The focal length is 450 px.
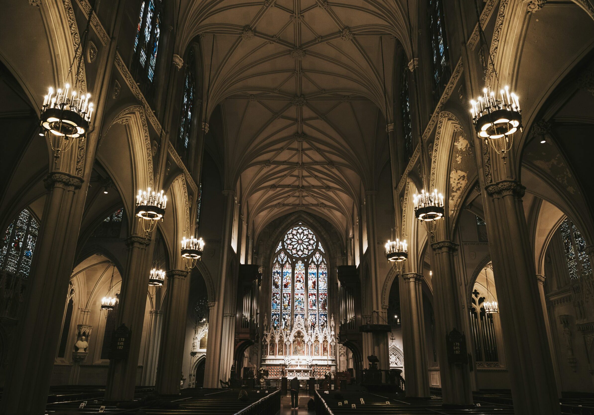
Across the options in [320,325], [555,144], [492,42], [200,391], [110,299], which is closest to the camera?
[492,42]

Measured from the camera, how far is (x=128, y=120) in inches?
508

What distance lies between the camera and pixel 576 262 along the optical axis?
20.4 meters

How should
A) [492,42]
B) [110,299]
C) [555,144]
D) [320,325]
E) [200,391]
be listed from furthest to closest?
[320,325], [110,299], [200,391], [555,144], [492,42]

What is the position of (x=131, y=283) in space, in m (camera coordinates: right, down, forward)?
(-4.63, 2.13, 12.59)

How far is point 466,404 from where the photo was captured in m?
11.1

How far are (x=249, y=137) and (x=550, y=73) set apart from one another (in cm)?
1887

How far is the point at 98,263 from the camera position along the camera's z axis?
85.8 feet

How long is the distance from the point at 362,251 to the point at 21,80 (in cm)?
2184

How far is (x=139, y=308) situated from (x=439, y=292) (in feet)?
27.6

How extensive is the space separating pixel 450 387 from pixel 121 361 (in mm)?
8574

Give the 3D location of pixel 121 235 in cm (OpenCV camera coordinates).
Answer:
(-940, 149, 2412)

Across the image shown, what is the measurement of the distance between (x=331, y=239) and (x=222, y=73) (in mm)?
21799

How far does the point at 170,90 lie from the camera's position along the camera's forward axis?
15438 millimetres

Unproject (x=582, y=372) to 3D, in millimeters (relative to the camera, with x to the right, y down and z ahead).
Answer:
(12411, 7183, 19578)

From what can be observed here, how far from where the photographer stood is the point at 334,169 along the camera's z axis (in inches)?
1198

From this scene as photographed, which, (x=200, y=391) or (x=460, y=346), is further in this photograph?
(x=200, y=391)

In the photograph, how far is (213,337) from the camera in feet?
74.9

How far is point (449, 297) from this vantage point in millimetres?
12398

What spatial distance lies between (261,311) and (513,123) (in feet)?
103

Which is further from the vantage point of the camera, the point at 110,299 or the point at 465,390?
the point at 110,299

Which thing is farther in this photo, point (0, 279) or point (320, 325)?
point (320, 325)

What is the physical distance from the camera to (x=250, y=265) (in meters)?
29.0
